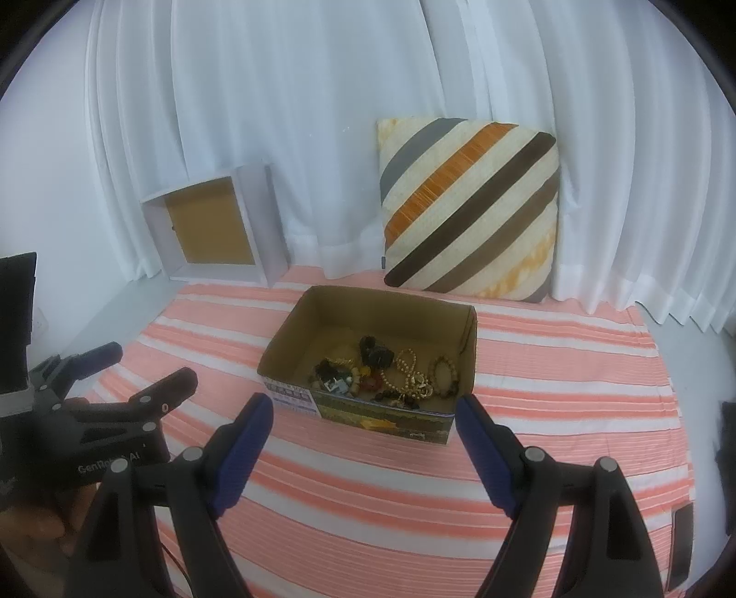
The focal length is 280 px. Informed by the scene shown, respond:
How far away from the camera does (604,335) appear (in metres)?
0.46

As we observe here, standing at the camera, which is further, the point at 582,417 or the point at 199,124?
the point at 199,124

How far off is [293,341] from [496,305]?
425mm

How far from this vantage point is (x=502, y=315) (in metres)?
0.54

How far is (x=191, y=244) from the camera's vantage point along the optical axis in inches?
32.31

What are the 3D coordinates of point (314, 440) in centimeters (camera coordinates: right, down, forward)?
(-7.1, 17.8, 37.4)

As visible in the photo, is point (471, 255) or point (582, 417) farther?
point (471, 255)

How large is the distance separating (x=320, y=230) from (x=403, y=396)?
425mm

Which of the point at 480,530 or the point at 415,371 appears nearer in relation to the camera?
the point at 480,530

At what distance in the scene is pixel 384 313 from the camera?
0.49 metres

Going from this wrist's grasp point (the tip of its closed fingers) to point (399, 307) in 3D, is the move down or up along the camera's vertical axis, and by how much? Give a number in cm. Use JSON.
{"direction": "up", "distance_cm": 5.3}

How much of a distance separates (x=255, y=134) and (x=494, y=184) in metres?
0.56

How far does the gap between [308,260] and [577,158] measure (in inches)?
27.94

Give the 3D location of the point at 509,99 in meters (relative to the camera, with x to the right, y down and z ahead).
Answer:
(0.305, -0.453, 0.398)

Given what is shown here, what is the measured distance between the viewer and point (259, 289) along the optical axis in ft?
2.30

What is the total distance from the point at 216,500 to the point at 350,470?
31.4 centimetres

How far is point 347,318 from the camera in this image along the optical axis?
1.732 ft

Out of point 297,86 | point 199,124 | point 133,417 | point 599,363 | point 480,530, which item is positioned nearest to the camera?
point 133,417

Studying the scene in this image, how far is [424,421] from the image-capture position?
31.8 centimetres

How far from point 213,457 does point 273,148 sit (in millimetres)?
686

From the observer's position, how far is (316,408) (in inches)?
15.01

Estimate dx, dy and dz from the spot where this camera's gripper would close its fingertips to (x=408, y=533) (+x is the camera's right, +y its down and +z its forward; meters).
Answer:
(0.052, 0.221, 0.132)

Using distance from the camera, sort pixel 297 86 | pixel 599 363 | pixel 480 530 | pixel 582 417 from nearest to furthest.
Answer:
1. pixel 480 530
2. pixel 582 417
3. pixel 599 363
4. pixel 297 86

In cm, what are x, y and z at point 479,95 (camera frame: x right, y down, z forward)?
(24.1, -46.2, 41.7)

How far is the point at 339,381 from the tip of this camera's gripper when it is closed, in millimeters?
317

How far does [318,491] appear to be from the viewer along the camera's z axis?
0.31 m

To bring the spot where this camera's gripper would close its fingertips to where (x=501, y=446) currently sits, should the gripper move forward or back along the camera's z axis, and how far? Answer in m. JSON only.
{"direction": "back", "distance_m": 0.047}
